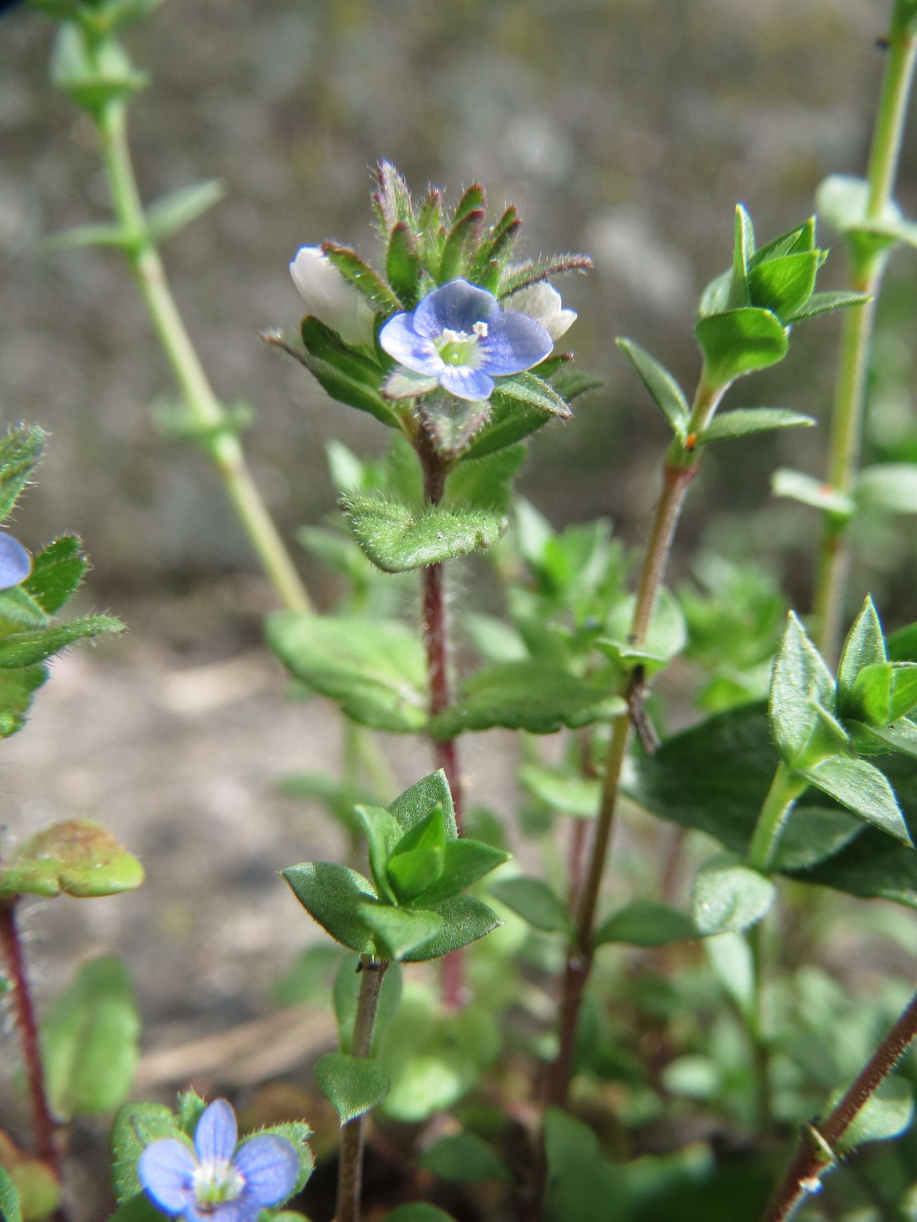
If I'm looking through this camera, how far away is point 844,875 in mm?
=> ~36 millimeters
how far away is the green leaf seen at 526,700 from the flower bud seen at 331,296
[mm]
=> ~12 millimeters
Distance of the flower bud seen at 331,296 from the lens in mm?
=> ~33 millimeters
